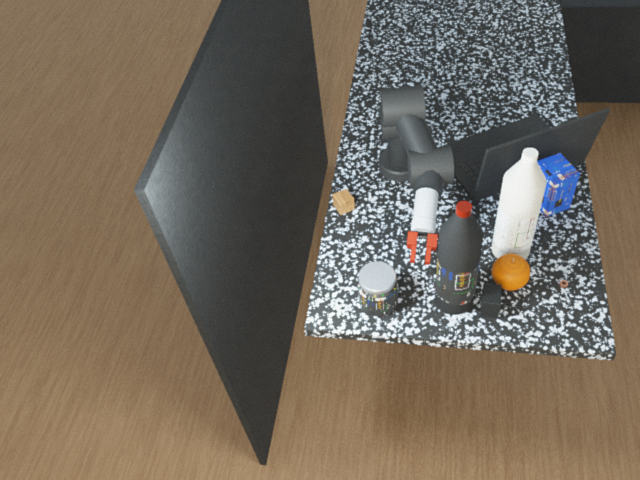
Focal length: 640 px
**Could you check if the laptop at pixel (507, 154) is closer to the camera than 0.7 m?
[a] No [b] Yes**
[a]

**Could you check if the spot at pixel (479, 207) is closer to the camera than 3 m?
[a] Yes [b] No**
[a]

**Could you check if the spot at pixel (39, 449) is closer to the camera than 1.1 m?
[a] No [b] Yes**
[a]

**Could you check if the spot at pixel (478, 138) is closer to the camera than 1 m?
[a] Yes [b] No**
[b]

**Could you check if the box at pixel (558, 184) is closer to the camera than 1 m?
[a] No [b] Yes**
[a]

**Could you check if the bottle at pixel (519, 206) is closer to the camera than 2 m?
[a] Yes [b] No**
[a]

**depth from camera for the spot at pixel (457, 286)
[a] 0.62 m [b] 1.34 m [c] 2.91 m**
[b]

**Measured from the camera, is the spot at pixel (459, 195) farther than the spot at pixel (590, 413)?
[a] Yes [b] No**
[b]

